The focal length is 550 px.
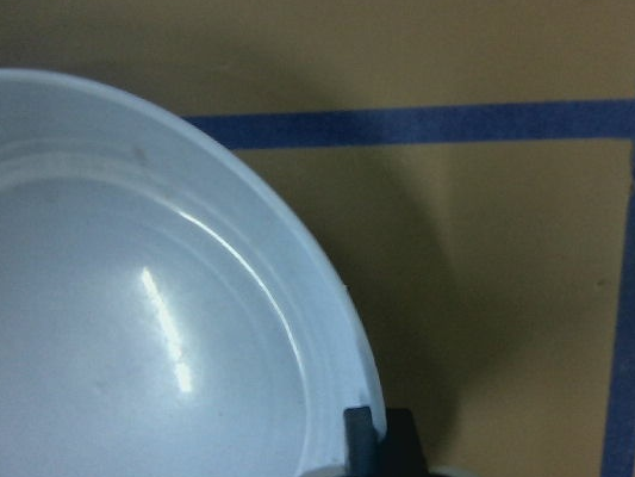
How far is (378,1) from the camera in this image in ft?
0.479

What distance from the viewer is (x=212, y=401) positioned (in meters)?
0.172

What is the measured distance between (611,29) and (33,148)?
157 millimetres

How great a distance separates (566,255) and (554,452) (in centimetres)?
6.4

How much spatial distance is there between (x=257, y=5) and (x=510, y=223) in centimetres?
9.3

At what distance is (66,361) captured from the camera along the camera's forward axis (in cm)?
17.7

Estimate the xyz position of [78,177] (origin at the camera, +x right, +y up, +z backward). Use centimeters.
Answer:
(-6.7, 1.7, -15.8)

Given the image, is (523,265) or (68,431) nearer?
(523,265)

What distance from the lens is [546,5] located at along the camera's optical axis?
13.9cm

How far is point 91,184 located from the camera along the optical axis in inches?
6.24

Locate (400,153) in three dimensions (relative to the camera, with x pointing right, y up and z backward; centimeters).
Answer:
(2.4, 2.4, -15.4)

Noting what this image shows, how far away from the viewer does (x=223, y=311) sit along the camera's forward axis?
0.164 m

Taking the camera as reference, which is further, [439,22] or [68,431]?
[68,431]

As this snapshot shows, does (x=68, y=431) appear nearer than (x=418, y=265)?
No

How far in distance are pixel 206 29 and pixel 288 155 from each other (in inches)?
1.64

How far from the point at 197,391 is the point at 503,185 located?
111 mm

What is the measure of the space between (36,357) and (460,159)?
145mm

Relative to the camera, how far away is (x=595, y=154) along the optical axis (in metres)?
0.145

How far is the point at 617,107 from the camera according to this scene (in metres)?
0.141

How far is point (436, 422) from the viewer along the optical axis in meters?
0.173

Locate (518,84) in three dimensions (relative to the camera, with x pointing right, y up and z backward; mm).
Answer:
(54, 41, -144)
